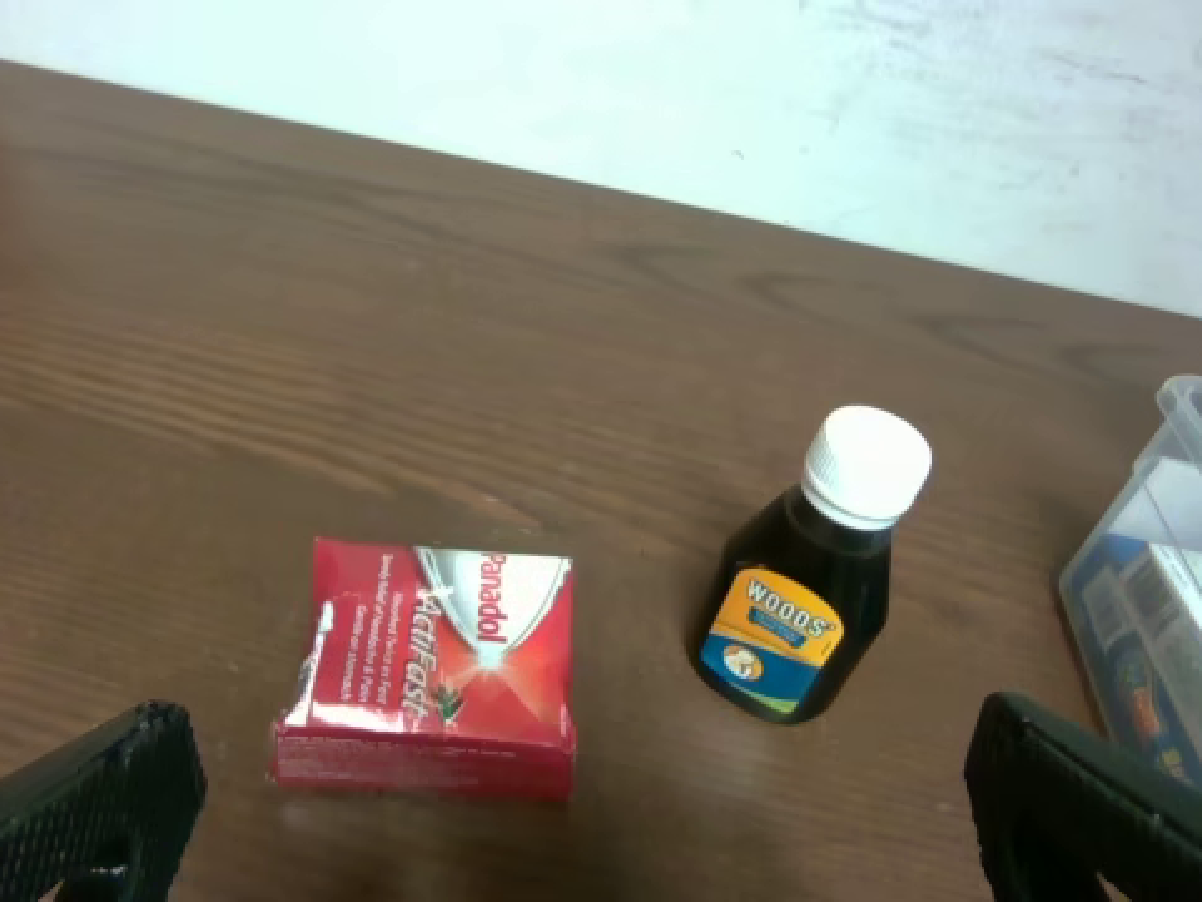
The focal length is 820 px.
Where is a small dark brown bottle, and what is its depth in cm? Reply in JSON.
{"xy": [790, 627], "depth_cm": 24.8}
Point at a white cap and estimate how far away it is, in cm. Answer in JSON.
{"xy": [867, 464], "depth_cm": 21.4}
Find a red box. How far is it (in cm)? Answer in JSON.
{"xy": [434, 687], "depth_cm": 23.3}
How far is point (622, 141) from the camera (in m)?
0.571
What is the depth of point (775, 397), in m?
0.426
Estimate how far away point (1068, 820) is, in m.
0.078
